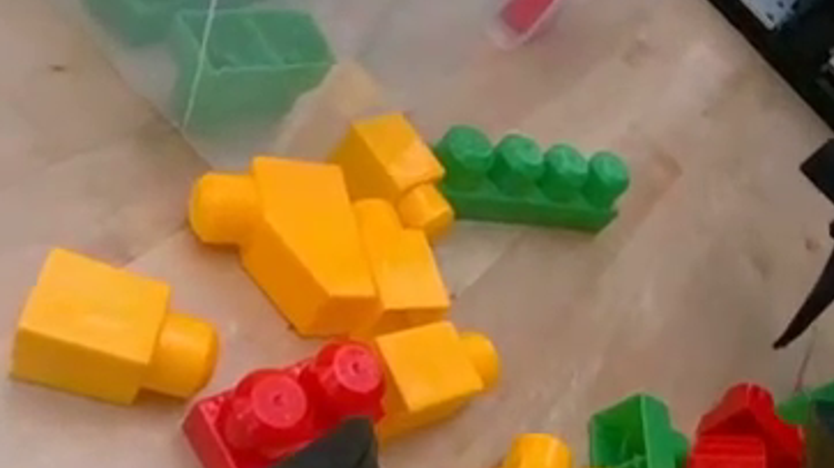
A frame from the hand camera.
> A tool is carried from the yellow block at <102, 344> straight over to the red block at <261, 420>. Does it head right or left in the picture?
Right.
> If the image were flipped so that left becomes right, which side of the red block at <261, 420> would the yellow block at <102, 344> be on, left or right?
Right.
